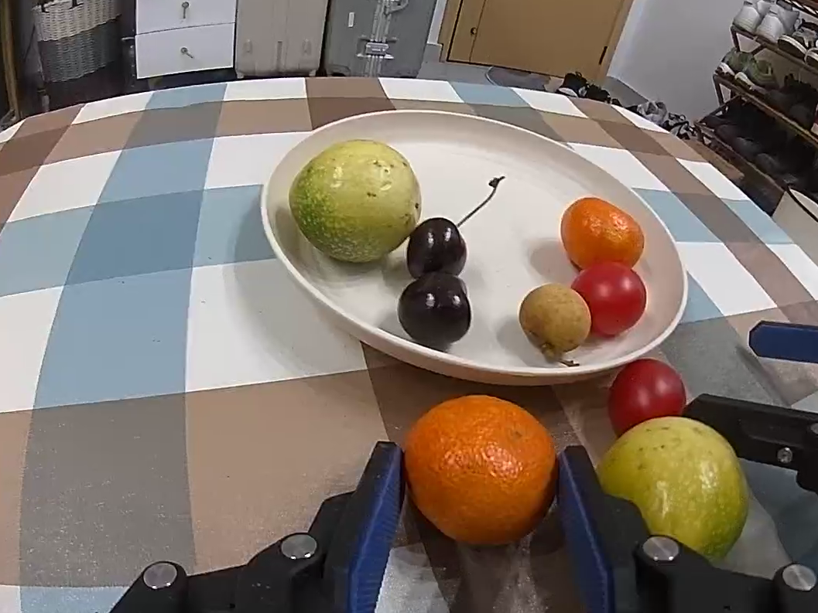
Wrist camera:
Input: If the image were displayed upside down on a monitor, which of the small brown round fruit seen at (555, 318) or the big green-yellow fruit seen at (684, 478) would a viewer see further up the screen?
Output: The big green-yellow fruit
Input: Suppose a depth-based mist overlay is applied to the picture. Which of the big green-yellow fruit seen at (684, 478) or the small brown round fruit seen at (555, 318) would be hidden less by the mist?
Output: The big green-yellow fruit
